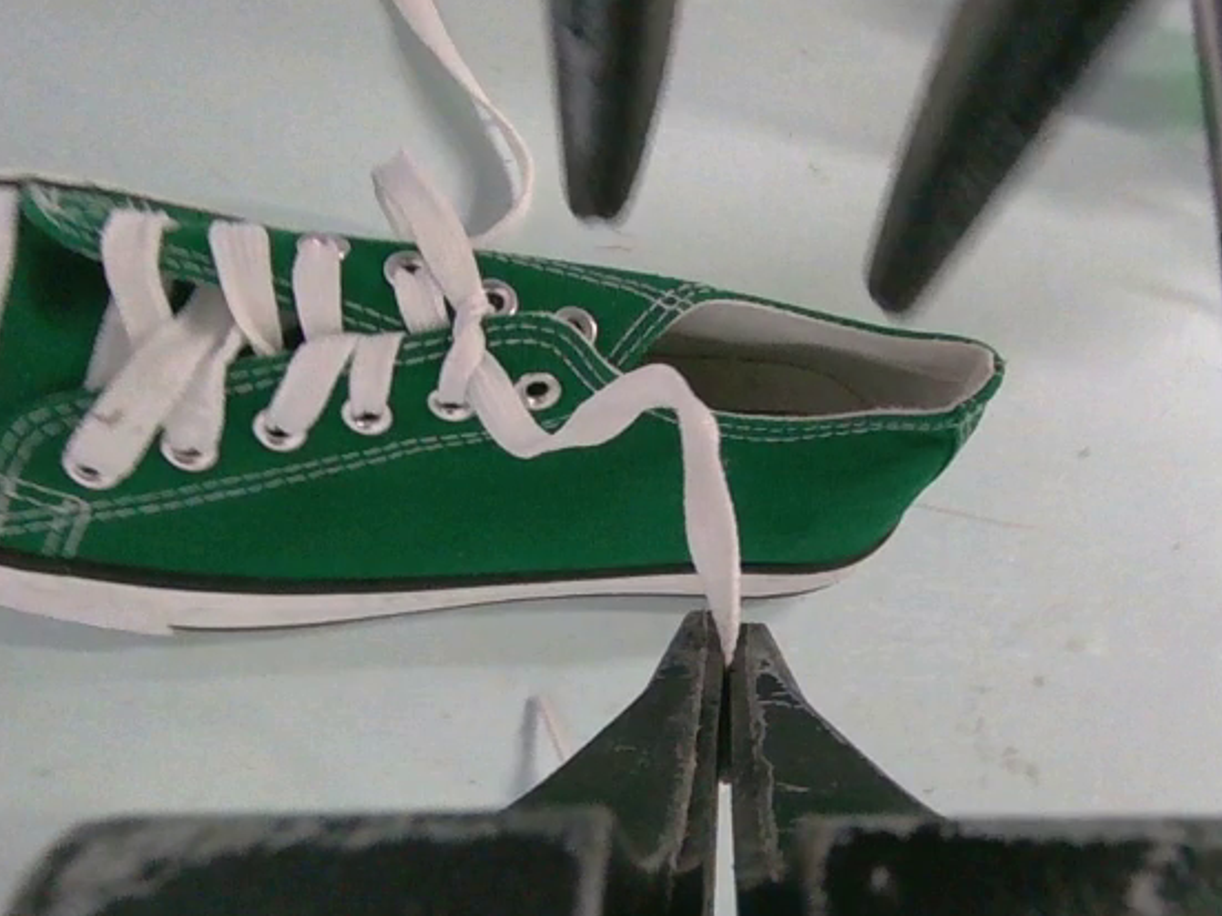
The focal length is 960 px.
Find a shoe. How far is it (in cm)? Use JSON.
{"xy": [171, 418], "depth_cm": 18.0}
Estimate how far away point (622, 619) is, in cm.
25.0
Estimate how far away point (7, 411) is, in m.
0.178
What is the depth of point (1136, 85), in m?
0.371
